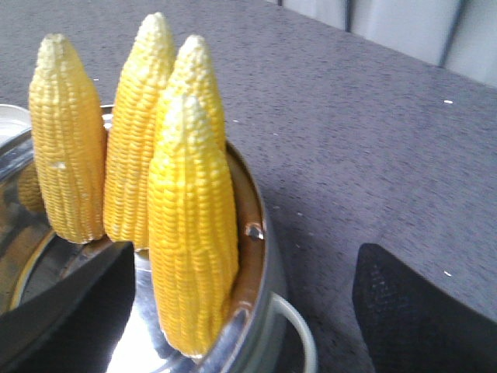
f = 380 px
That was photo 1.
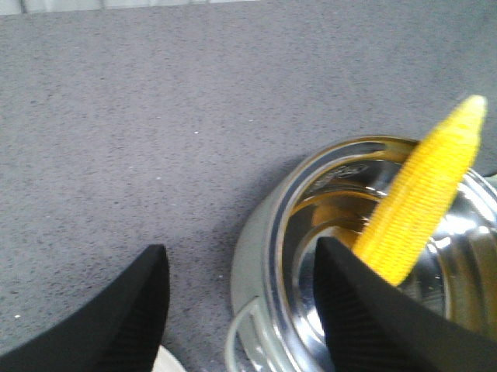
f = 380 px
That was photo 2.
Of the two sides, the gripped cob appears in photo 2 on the right.
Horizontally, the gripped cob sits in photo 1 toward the left.
